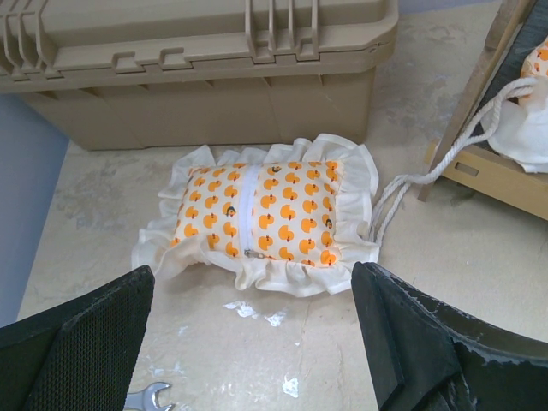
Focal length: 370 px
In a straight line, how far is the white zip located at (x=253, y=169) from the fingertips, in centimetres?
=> Approximately 27.9 cm
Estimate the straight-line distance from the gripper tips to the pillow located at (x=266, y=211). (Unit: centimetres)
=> Approximately 23.6 cm
